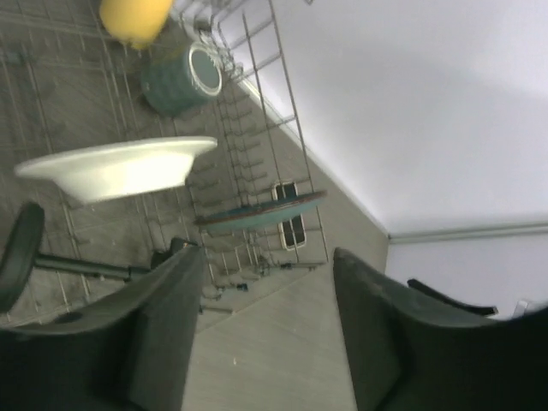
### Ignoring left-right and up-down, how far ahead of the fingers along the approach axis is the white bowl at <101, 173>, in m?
0.144

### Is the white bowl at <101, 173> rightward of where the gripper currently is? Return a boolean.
false

